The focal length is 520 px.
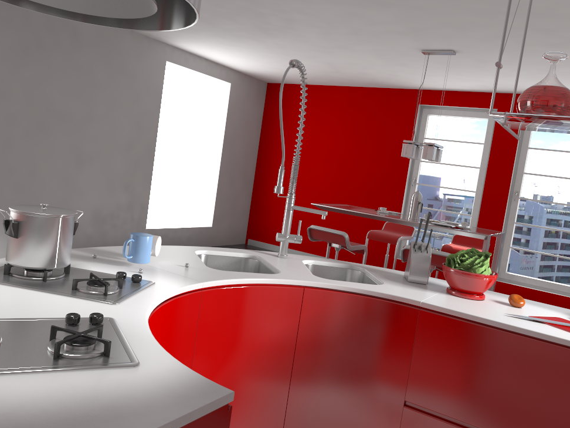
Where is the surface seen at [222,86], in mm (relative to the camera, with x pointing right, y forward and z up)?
(-911, 7565, 1864)

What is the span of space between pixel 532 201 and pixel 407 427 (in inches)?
202

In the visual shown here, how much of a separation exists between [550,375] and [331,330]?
31.1 inches

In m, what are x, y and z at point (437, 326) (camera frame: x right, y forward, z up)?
(0.58, 1.96, -0.42)

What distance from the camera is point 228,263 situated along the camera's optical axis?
247 centimetres

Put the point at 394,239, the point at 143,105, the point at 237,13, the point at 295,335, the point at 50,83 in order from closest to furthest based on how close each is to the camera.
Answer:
the point at 295,335 → the point at 237,13 → the point at 50,83 → the point at 394,239 → the point at 143,105

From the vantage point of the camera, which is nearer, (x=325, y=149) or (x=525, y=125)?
(x=525, y=125)

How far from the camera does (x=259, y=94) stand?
26.6ft

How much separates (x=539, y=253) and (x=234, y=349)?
544 cm

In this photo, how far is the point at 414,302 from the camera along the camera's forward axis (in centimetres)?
201

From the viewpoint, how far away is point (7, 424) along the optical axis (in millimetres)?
767

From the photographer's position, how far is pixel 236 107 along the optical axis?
7675mm

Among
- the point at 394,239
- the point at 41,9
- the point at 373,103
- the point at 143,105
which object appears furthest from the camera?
the point at 373,103

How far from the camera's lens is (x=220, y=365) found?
1941 mm

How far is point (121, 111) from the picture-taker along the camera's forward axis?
5.93 meters

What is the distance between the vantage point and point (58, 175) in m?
5.39

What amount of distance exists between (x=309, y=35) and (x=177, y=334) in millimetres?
3951

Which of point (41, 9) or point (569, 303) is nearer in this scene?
point (41, 9)

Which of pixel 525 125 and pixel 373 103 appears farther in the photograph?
pixel 373 103

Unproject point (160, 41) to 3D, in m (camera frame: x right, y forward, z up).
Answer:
(-1.49, 6.25, 2.08)

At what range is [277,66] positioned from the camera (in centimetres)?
675

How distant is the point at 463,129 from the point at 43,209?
6.15m

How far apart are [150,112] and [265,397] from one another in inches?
193
